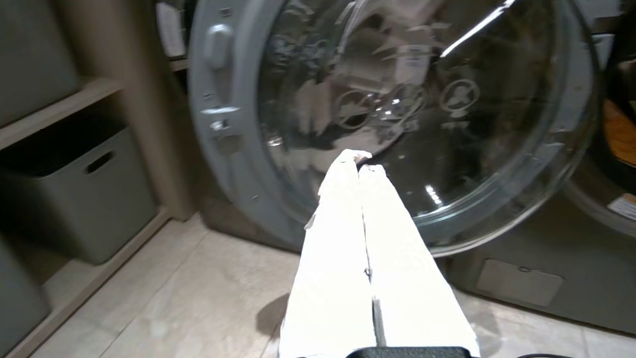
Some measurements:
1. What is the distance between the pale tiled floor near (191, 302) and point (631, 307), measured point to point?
101.6 centimetres.
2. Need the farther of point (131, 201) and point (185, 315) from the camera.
Point (131, 201).
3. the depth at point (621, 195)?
65.2 centimetres.
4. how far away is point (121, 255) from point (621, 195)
119.7 centimetres.
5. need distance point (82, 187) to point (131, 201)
15.9 centimetres.
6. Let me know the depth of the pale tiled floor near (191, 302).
92.1 centimetres.
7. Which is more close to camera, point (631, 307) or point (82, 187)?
Point (631, 307).
